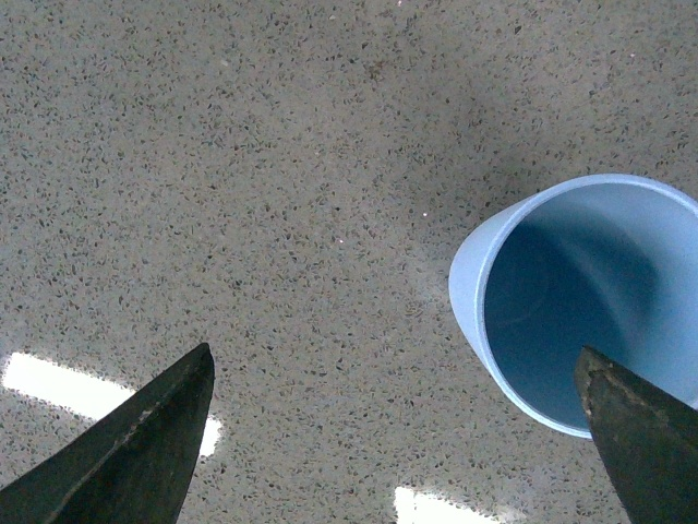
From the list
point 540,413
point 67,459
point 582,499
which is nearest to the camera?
point 67,459

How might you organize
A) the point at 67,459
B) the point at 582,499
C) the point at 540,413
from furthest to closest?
the point at 582,499 > the point at 540,413 > the point at 67,459

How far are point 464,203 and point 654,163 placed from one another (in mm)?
104

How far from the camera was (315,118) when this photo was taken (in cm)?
23.0

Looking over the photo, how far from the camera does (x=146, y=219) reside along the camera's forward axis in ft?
0.759

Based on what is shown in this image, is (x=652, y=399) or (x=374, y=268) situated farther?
(x=374, y=268)

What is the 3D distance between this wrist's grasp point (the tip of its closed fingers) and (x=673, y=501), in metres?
0.057

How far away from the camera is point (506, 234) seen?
4.84 inches

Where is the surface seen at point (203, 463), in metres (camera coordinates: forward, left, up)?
(0.232, 0.078, -0.104)

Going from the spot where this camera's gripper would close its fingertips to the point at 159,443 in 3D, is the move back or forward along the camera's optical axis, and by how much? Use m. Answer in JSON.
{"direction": "back", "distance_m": 0.026}

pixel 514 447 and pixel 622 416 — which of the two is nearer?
pixel 622 416

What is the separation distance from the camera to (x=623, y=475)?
0.085 metres

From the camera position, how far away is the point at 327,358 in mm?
230

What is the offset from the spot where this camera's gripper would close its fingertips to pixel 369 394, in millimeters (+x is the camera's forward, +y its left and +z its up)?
(128, -2, -45)

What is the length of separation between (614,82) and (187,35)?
23.0cm

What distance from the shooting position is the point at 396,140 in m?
0.229

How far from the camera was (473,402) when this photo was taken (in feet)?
0.750

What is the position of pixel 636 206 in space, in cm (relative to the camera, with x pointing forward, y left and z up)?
(13.9, -9.3, 2.0)

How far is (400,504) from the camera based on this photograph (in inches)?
9.02

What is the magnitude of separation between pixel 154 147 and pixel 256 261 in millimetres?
82

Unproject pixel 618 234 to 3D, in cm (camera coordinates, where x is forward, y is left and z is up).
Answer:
(16.3, -10.2, 1.3)

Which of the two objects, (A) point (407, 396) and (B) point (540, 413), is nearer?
(B) point (540, 413)

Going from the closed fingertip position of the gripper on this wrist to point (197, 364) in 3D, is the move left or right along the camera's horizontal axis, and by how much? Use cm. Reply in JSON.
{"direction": "left", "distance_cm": 4.0}

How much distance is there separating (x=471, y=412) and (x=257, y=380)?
0.374 feet

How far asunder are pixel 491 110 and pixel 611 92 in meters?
0.065

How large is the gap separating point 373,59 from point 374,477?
22.1 centimetres

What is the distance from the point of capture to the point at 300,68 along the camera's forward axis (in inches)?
9.07
